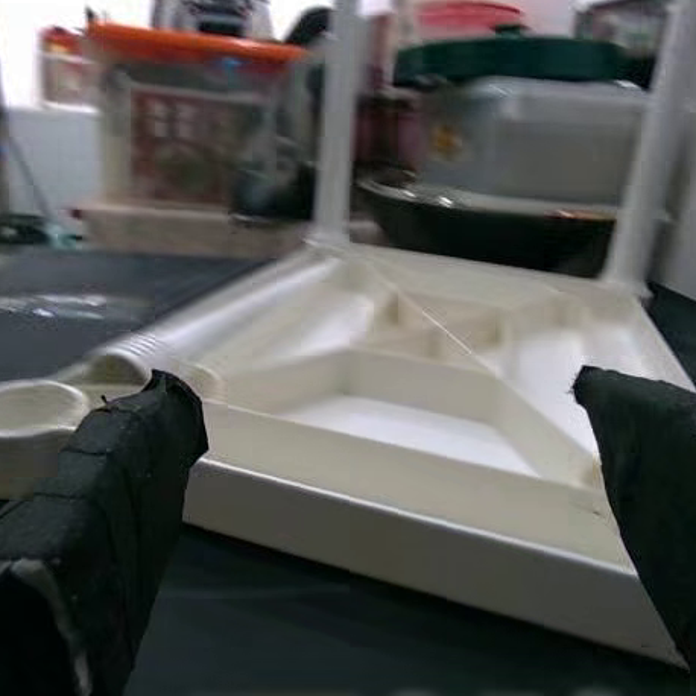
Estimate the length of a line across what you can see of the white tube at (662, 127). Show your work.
Real span ≈ 3.7 cm
Opposite edges: (643, 123), (681, 132)
Apparent span = √((681 − 643)² + (132 − 123)²) = 39 px
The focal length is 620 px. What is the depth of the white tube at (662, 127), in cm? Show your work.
Distance = focal length × real span / apparent span = 620 × 3.7 / 39 = 58.8 cm
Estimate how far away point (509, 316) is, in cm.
53.9
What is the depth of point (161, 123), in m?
1.01
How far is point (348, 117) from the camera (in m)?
0.69
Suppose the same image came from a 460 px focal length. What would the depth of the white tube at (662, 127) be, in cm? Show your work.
Distance = focal length × real span / apparent span = 460 × 3.7 / 39 = 43.6 cm
